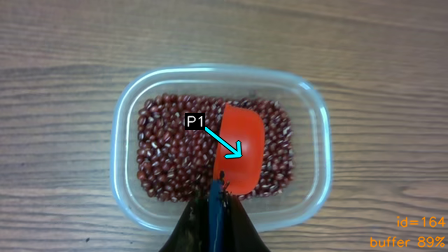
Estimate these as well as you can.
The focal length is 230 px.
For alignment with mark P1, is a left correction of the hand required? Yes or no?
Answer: No.
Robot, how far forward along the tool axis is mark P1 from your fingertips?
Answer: Depth-wise, along the approach, mark P1 lies in front of the fingers by 5.1 cm.
